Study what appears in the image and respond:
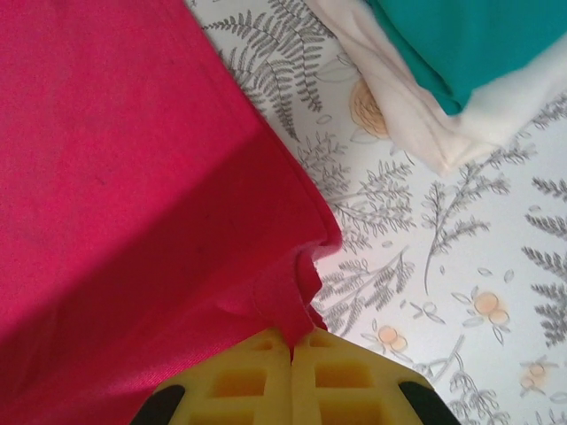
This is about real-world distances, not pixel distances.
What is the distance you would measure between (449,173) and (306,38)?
0.118 meters

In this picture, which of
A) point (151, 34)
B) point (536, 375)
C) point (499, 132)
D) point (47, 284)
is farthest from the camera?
point (47, 284)

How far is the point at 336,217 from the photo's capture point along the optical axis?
0.693 feet

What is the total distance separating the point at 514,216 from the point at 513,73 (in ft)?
0.259

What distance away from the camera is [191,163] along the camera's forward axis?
231 mm

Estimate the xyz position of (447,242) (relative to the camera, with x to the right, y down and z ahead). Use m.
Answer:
(0.092, 0.017, 0.196)

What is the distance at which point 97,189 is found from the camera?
0.816 ft

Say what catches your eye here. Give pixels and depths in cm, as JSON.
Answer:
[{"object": "teal shirt", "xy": [469, 35], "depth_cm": 13.8}, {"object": "red-pink shirt", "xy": [106, 159], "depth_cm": 24.6}]

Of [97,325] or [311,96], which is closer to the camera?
[311,96]

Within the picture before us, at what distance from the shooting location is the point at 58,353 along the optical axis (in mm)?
258

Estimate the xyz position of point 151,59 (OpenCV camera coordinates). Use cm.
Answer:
(-9.2, -10.5, 23.6)

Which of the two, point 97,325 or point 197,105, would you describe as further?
point 97,325

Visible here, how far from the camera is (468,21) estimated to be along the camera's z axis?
13.8cm

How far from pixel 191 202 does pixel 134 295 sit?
7.9 cm

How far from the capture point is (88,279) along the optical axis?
25.1 centimetres

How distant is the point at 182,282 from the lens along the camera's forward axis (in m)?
0.232

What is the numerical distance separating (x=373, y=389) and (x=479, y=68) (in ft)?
0.448

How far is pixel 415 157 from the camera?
0.639 ft
